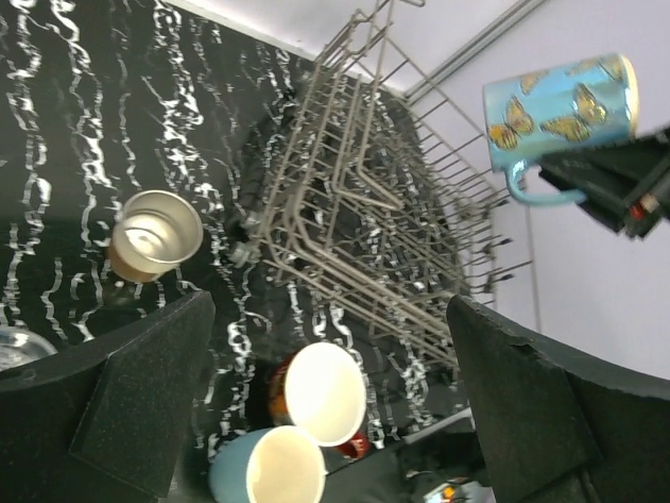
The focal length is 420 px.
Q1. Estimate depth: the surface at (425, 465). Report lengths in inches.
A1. 23.8

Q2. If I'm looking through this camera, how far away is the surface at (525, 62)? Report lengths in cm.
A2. 85.6

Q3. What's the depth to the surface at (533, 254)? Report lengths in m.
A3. 0.770

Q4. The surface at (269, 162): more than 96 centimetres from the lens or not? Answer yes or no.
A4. no

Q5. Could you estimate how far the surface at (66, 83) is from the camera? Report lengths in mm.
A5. 478

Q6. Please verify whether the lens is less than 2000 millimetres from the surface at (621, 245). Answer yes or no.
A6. yes

